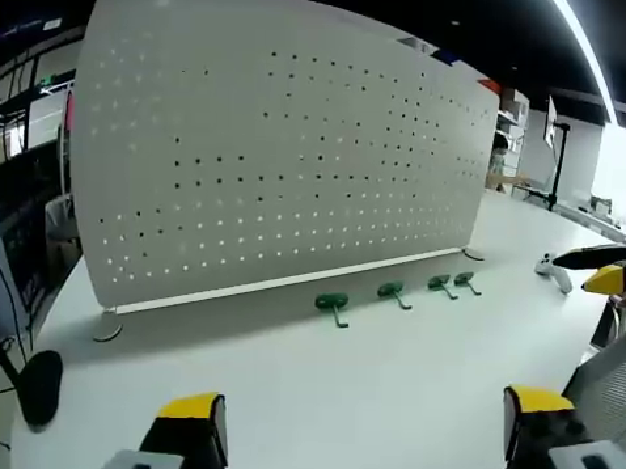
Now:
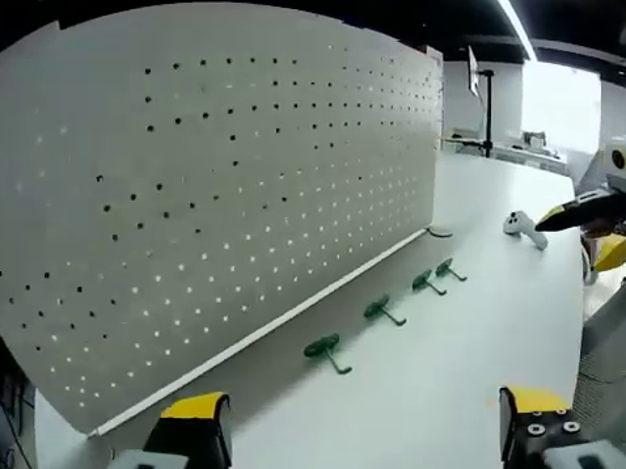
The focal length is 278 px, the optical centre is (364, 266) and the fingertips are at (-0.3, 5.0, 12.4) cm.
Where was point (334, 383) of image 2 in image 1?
[330, 331]
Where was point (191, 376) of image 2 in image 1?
[213, 295]
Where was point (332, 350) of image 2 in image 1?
[339, 308]
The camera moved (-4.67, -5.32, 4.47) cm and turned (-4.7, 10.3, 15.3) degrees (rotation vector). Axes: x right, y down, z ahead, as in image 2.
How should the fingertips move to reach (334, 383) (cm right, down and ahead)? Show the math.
Match in image 1: (330, 331)
Lens distortion: too large to triangulate
Estimated depth ≈ 26.6 cm
Right of the camera ≈ -3.0 cm
Down from the camera ≈ 12.0 cm
From the fingertips = (right, down, depth) − fingertips = (-3.0, 12.0, 26.6) − (-0.3, 5.0, 12.4) = (-2.7, 7.0, 14.2) cm
Is that point where the fingertips would close? no
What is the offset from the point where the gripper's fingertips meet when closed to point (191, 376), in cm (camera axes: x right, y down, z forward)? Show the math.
Match in image 1: (213, 295)
Lens distortion: too large to triangulate
Estimated depth ≈ 25.2 cm
Right of the camera ≈ -19.5 cm
Down from the camera ≈ 12.5 cm
From the fingertips = (right, down, depth) − fingertips = (-19.5, 12.5, 25.2) − (-0.3, 5.0, 12.4) = (-19.2, 7.5, 12.8) cm
Is that point where the fingertips would close? no
